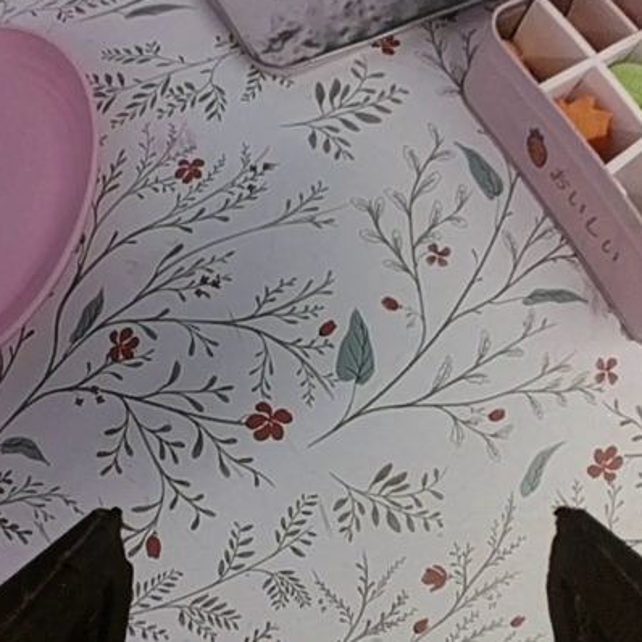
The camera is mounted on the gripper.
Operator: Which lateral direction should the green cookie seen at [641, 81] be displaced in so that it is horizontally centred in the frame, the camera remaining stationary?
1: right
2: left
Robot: 2
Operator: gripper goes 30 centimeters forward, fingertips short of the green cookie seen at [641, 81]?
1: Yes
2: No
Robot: 2
